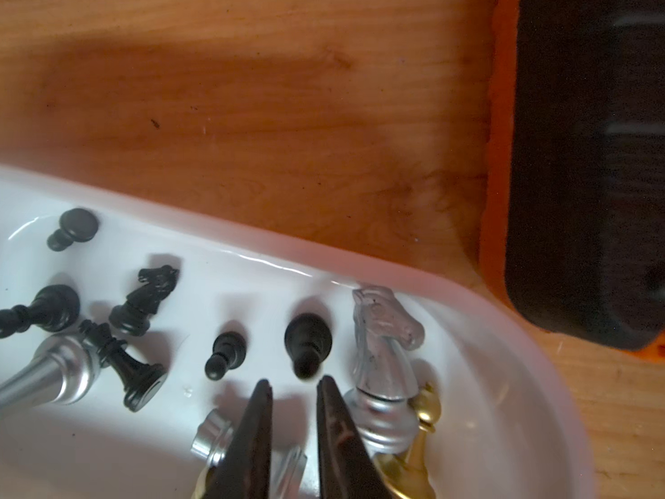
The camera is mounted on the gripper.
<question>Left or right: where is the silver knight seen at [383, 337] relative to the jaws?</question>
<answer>Compared with the jaws, the silver knight seen at [383, 337] is off to the right.</answer>
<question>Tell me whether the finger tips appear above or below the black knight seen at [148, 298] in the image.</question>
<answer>In the image, the finger tips are below the black knight seen at [148, 298].</answer>
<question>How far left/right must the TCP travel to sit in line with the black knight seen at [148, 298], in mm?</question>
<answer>The left/right displacement of the black knight seen at [148, 298] relative to the tool tip is 68 mm to the left.</answer>
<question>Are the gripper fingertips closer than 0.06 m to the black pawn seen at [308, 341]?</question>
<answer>yes</answer>
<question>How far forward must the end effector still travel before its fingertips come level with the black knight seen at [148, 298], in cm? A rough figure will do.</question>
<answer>The forward distance from the fingertips along the tool axis to the black knight seen at [148, 298] is 5 cm.</answer>
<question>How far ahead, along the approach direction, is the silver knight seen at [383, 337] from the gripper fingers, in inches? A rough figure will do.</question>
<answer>Along where the gripper points, the separation between its tips and the silver knight seen at [383, 337] is 1 in.</answer>
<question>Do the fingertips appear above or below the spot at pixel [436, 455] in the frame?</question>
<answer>In the frame, the fingertips are above the spot at pixel [436, 455].</answer>
